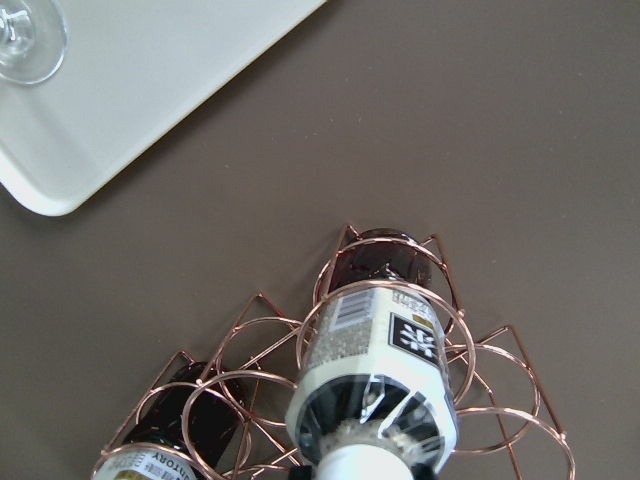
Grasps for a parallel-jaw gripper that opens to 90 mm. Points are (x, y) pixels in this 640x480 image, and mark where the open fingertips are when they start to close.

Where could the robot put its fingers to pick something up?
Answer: [[518, 421], [537, 394]]

